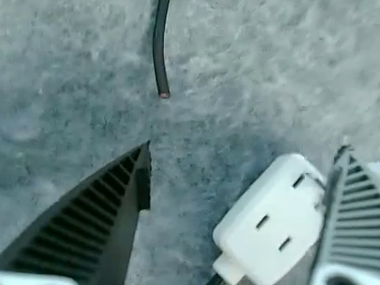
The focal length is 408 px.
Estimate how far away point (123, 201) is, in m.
0.11
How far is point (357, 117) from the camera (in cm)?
18.8
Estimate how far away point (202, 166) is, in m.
0.20
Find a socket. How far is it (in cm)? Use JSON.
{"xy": [269, 232], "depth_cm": 17.1}
